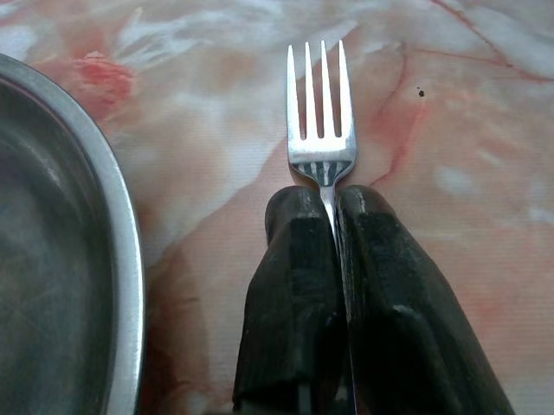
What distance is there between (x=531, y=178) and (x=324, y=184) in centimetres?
7.0

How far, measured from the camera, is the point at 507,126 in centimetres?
12.6

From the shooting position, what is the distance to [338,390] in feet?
0.232

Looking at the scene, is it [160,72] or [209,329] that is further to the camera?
[160,72]

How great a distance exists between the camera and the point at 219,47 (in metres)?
0.149

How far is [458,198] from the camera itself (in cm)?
11.2

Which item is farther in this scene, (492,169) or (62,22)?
(62,22)

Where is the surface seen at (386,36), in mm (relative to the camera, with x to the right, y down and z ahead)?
(48, -72, 149)

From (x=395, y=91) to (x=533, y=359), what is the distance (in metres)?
0.102

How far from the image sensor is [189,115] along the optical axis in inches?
5.26

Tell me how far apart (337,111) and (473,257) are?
2.46 inches

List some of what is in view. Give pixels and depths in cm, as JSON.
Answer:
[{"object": "fork", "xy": [322, 152], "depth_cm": 11.2}]

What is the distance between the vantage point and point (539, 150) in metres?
0.119

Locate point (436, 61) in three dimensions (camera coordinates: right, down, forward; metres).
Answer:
(0.068, -0.060, 0.145)

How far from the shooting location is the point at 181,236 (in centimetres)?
10.8

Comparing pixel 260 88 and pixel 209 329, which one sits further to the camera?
pixel 260 88

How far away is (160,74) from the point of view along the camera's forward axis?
14.8 centimetres

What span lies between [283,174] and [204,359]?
63mm
